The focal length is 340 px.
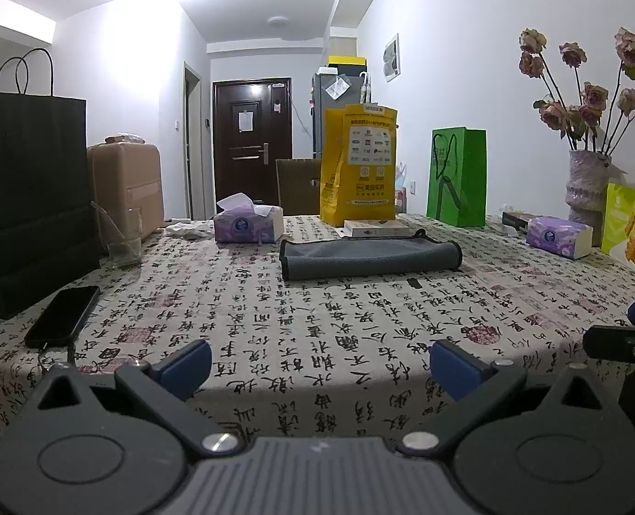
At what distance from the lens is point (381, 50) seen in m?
2.667

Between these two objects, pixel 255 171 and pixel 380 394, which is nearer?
pixel 380 394

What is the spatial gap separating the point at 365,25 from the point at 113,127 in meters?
2.770

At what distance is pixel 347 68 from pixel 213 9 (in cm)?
173.8

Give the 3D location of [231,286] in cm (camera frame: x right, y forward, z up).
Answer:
(-12.4, 48.3, -4.1)

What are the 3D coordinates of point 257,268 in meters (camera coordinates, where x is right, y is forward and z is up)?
(-0.099, 0.556, -0.018)

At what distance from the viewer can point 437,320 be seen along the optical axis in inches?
14.56

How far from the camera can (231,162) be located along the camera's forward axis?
4.877 m

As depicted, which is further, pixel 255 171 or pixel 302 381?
pixel 255 171

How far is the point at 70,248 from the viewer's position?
1.574 feet

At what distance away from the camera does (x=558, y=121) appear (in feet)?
1.875

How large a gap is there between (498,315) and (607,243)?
53.1 centimetres

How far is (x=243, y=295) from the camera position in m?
0.448

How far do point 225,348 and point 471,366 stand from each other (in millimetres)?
263

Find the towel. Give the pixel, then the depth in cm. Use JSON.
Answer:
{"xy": [370, 258], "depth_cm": 51.4}

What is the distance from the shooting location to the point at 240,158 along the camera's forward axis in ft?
16.006

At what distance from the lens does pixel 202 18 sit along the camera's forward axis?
3.223 meters

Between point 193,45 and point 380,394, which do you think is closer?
point 380,394
